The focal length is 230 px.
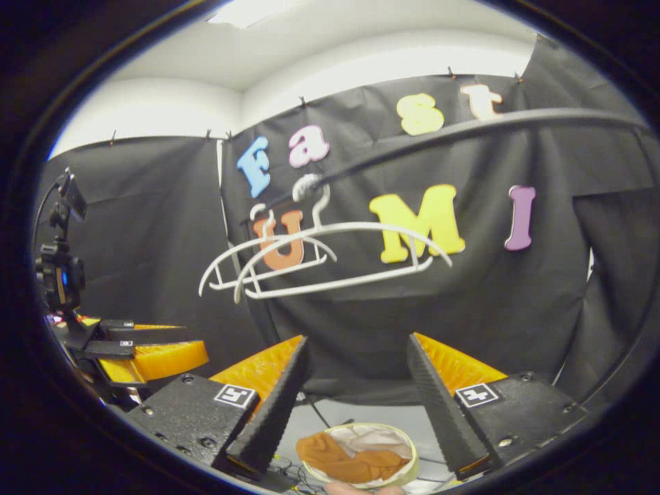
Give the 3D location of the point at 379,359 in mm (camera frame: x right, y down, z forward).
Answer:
(246, 676, 1021)

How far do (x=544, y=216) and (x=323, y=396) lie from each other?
1747 mm

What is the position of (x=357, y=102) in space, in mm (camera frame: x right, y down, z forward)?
(101, -774, 827)

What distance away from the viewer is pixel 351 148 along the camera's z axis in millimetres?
870

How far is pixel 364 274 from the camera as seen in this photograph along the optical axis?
3.021 feet

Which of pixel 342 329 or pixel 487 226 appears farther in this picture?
pixel 342 329

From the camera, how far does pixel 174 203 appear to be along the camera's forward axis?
87.3 cm

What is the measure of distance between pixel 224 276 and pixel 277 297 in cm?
30.5

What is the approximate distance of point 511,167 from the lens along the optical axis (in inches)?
24.03

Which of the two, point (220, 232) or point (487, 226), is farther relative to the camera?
point (220, 232)

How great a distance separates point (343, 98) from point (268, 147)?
0.472m

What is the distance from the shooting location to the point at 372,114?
0.814m

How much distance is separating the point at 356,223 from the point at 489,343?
88.8 cm

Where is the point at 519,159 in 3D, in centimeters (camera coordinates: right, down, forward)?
(76.2, -43.2, 58.8)

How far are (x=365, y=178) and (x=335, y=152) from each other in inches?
7.86

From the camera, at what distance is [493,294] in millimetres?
712

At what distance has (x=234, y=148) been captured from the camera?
1107 millimetres

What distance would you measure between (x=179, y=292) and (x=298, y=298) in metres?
0.644

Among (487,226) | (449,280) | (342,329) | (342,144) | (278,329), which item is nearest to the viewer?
(487,226)

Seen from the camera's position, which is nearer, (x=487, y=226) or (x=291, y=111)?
(x=487, y=226)

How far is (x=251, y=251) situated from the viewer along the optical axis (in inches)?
43.57

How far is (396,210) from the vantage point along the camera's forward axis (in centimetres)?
82.8

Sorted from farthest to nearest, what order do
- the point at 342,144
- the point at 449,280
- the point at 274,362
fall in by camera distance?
the point at 342,144
the point at 449,280
the point at 274,362
